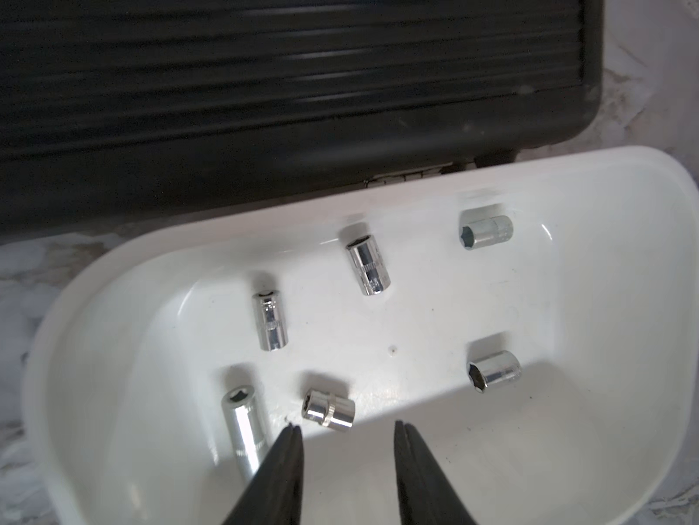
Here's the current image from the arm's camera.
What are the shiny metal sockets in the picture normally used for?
Turning nuts and bolts
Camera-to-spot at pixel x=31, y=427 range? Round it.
7 cm
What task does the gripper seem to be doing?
It seems to be picking up metal sockets from a white bin.
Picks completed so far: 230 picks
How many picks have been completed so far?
230 picks
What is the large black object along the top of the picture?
A black ribbed plastic case
